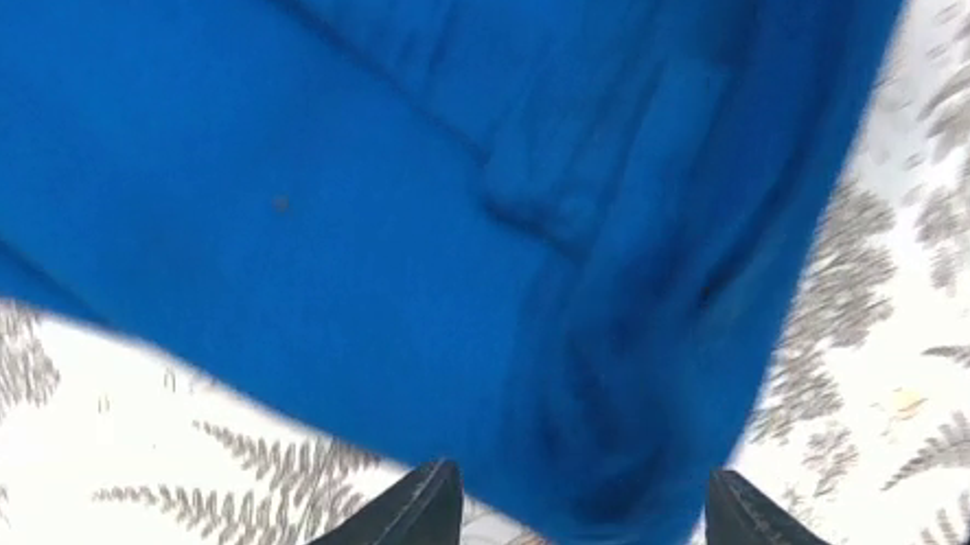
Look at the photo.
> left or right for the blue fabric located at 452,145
left
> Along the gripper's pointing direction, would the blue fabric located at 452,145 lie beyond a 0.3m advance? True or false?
false
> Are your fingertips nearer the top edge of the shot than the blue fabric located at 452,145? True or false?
false
